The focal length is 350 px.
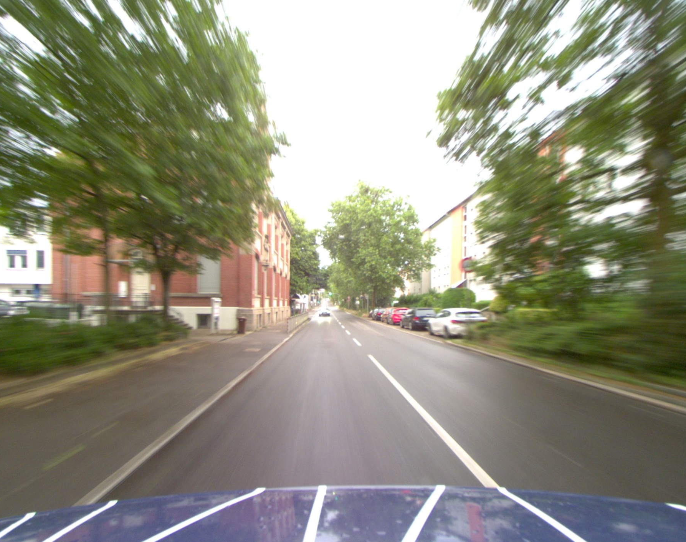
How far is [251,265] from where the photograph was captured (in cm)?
2057

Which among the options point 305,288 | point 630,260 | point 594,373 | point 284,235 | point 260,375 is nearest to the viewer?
point 594,373

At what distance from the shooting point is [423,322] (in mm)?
21764

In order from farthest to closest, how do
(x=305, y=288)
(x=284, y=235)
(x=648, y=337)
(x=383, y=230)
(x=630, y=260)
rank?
(x=383, y=230)
(x=305, y=288)
(x=284, y=235)
(x=630, y=260)
(x=648, y=337)

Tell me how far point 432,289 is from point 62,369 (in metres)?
45.6

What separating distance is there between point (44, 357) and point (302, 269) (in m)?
37.9

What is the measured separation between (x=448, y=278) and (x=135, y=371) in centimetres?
4709

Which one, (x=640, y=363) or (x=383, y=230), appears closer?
(x=640, y=363)

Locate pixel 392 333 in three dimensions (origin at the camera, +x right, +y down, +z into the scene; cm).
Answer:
(278, 366, 2018)

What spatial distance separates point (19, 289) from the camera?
2986 centimetres

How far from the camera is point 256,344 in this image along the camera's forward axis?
1482 centimetres

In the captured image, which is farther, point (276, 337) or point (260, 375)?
point (276, 337)

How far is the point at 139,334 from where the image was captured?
10.2 m

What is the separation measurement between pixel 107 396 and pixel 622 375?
9.47 metres

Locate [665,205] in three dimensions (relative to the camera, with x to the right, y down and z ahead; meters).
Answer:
(6.28, -1.23, 7.45)

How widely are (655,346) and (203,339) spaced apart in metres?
15.7

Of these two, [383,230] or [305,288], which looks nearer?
[305,288]

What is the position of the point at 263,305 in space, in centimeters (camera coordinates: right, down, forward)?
(-571, 246, 2418)

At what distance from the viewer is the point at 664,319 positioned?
19.3ft

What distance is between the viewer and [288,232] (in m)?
39.2

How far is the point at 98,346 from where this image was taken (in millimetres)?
8685

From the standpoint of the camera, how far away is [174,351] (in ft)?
36.9

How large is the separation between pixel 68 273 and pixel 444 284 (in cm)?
4523
